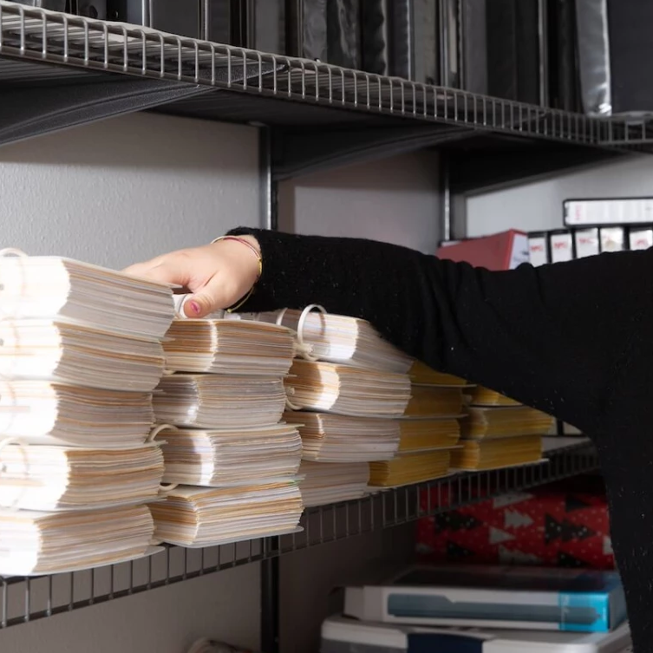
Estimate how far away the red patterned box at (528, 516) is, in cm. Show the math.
Opposite edges: (416, 523), (609, 523)
Actual span ≈ 27.5 cm
Span in the image = 609 - 416 = 193 px
Focal length ≈ 1250 px
Distance = focal length * actual span / span in the image = 1250 * 27.5 / 193 = 178.1 cm
